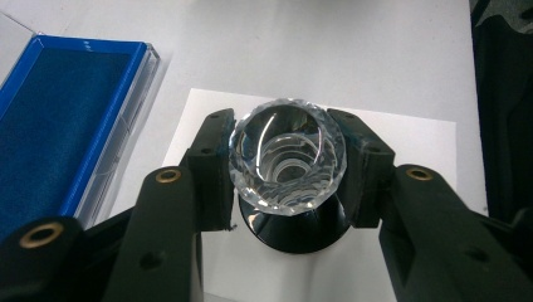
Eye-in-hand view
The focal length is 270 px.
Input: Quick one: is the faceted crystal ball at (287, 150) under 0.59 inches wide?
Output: no
